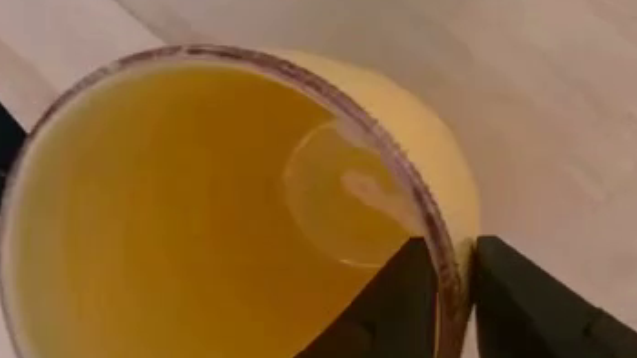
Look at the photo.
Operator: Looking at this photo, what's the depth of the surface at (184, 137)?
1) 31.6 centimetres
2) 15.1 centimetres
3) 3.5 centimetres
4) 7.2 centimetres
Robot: 2)
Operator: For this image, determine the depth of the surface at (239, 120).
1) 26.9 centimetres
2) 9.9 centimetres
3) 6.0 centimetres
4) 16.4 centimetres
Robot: 4)
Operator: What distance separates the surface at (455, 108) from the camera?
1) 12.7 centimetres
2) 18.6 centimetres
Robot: 2)
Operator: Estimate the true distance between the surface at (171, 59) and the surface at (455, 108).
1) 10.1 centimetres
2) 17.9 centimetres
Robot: 1)
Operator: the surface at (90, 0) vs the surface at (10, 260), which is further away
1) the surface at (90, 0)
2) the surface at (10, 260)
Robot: 1)
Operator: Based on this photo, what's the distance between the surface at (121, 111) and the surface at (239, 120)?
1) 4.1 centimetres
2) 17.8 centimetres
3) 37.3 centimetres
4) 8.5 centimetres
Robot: 1)
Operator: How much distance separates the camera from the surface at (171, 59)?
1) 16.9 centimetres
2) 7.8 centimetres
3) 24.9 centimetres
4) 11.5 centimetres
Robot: 4)
